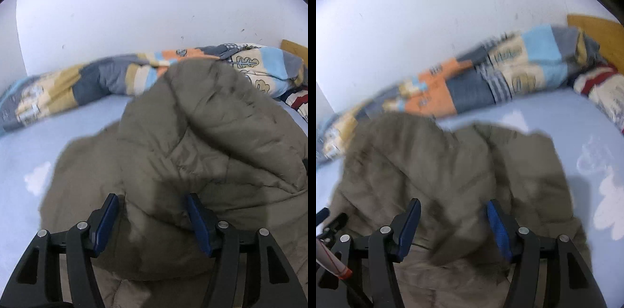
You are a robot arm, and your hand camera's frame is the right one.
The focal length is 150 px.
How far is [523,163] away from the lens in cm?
19.0

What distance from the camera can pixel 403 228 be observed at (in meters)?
0.069

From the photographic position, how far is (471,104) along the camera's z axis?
0.411m

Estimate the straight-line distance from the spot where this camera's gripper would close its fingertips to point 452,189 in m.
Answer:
0.015

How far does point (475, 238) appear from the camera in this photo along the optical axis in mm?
108

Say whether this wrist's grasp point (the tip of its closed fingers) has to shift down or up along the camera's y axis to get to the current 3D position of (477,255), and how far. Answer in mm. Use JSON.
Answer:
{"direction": "down", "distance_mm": 48}

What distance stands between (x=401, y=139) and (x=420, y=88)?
37.2 centimetres

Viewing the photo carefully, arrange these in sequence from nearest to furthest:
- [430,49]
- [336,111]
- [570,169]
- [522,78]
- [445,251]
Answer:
[445,251] → [570,169] → [522,78] → [430,49] → [336,111]

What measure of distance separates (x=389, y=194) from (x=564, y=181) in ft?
0.702

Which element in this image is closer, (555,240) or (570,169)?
(555,240)

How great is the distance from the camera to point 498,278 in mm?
105

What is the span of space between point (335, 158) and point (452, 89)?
2.183 ft

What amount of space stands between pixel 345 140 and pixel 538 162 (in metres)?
0.703

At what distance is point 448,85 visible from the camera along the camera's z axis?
43.1 cm

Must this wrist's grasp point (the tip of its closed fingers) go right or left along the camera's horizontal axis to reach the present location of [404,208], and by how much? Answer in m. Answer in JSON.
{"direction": "left", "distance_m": 0.053}

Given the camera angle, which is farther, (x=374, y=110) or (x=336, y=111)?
(x=336, y=111)

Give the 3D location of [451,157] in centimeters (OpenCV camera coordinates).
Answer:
(-2.0, 0.3, 15.9)

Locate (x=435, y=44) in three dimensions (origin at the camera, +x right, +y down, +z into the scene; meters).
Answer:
(-0.176, -0.646, 0.661)

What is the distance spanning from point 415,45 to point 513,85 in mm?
669

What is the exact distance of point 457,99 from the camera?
40.5cm

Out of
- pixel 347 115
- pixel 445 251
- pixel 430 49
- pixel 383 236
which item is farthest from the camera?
pixel 430 49

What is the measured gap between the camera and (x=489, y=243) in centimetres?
11.6

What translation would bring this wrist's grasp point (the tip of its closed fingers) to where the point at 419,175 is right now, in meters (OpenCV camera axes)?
(-0.041, -0.022, 0.023)

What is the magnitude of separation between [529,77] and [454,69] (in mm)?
261

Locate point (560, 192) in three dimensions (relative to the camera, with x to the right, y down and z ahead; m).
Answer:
(0.115, 0.045, 0.153)

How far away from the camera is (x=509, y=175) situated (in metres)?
0.185

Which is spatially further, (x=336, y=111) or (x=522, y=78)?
(x=336, y=111)
